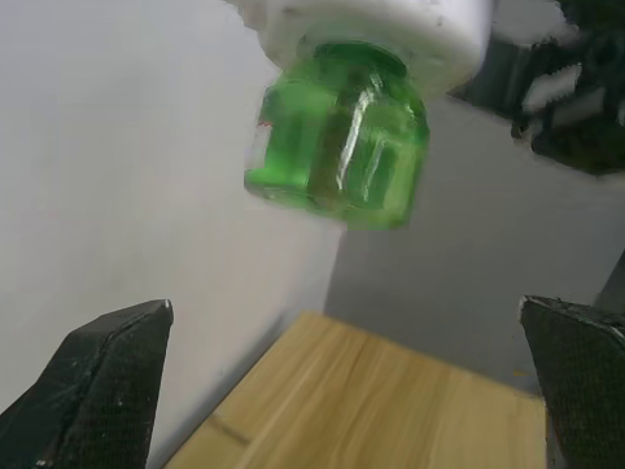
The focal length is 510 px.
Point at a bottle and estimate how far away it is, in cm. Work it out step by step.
Location: (339, 135)
Edges: (322, 214), (365, 43)
Span in pixels = √((365 - 322)² + (214 - 43)²) = 176 px
Actual span ≈ 3.4 cm
Distance from the camera = focal length × actual span / span in pixels = 510 × 3.4 / 176 = 9.9 cm
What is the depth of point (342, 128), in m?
0.10
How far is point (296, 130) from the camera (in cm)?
10.0
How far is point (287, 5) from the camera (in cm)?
9.2
